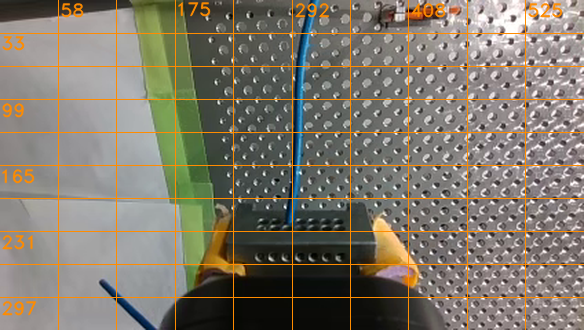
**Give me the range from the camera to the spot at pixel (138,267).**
From where the picture was taken, the spot at pixel (138,267) is about 0.514 m away.

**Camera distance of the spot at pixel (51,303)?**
In camera coordinates, the spot at pixel (51,303) has a depth of 0.560 m.

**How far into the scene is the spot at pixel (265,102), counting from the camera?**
The camera is separated from the spot at pixel (265,102) by 0.424 m.

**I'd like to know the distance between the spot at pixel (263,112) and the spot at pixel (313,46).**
A string stretched from the spot at pixel (263,112) to the spot at pixel (313,46) would measure 0.082 m.

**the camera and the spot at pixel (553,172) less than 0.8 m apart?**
yes

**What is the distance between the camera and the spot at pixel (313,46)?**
The spot at pixel (313,46) lies at roughly 0.400 m from the camera.

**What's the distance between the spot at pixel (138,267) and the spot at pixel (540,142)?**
From the spot at pixel (138,267) to the spot at pixel (540,142) it is 0.472 m.

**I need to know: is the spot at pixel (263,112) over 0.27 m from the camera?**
yes

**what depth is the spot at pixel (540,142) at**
Measured from the camera, the spot at pixel (540,142) is 0.415 m away.

